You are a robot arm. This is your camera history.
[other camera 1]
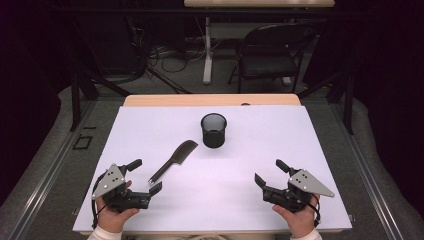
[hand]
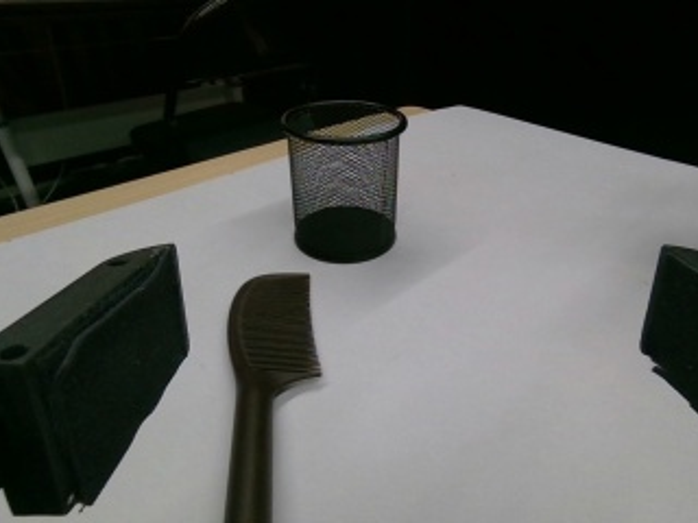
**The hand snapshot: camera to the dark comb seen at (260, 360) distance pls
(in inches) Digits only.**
10.6

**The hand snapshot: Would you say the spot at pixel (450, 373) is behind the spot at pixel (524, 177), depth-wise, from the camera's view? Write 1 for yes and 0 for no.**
0

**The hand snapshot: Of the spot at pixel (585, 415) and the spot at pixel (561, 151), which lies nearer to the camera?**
spot at pixel (585, 415)

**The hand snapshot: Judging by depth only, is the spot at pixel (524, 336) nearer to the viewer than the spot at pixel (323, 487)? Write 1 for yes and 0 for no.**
0

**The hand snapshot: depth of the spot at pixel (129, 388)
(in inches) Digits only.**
3.0

